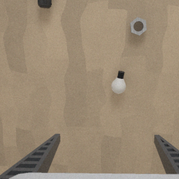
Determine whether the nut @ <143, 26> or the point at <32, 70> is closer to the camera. The nut @ <143, 26>
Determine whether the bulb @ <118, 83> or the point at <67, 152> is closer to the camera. The bulb @ <118, 83>
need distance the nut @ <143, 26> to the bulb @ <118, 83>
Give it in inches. 4.1 in
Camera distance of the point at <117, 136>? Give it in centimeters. 39.4 cm
